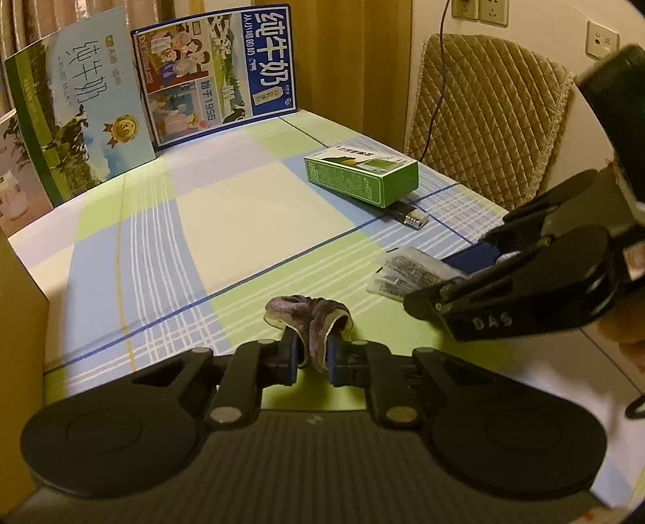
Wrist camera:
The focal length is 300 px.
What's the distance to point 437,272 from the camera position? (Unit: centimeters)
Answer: 19.8 centimeters
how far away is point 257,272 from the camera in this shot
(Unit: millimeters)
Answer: 243 millimeters
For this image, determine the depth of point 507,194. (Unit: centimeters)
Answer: 62.7 centimeters
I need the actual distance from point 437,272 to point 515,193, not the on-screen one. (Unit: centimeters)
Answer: 59.4 centimeters
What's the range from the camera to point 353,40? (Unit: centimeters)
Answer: 62.3 centimeters
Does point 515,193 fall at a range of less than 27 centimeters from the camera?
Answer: no
